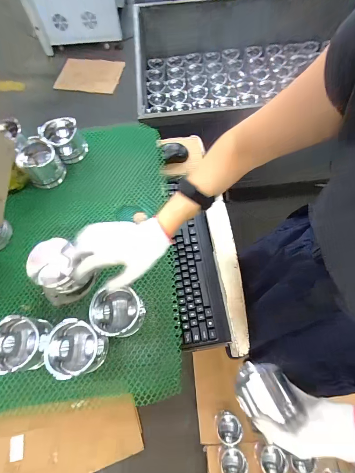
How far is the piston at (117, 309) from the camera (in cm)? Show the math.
Opposite edges: (88, 312), (146, 312)
Real size ≈ 11.0 cm
Size in the image = 146 − 88 = 58 px
Focal length ≈ 260 px
Depth = focal length × real size ÷ size in the image = 260 × 11.0 ÷ 58 = 49.3 cm
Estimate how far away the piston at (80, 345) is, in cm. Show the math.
Opposite edges: (44, 350), (108, 350)
Real size ≈ 11.6 cm
Size in the image = 108 − 44 = 64 px
Depth = focal length × real size ÷ size in the image = 260 × 11.6 ÷ 64 = 47.1 cm
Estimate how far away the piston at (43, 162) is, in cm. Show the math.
Opposite edges: (25, 142), (61, 183)
Real size ≈ 13.8 cm
Size in the image = √((61 − 25)² + (183 − 142)²) = 55 px
Depth = focal length × real size ÷ size in the image = 260 × 13.8 ÷ 55 = 65.2 cm
